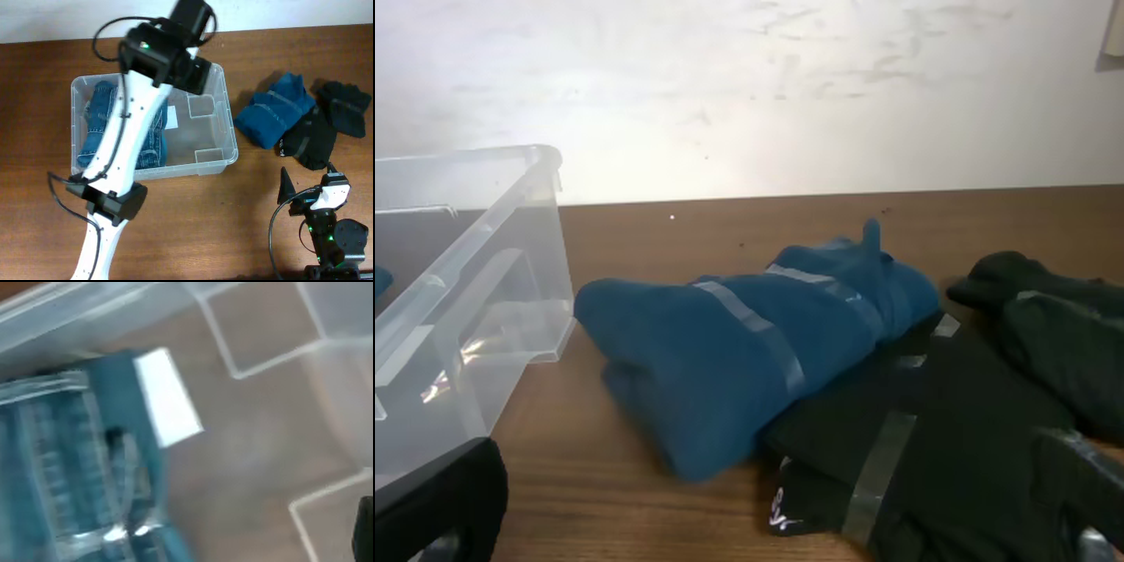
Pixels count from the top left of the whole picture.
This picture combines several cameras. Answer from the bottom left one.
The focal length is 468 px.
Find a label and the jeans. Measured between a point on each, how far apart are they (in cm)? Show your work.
Label: pixel (170, 393), depth ≈ 36.5 cm
Jeans: pixel (71, 474), depth ≈ 26.9 cm
Offset across the image ≈ 7.0 cm
Depth offset = 36.5 − 26.9 = 9.6 cm
Distance = √(offset across the image² + depth offset²) = √(7.0² + 9.6²) = 11.9 cm
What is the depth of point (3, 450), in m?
0.264
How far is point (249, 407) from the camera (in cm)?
36.1
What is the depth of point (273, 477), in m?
0.357
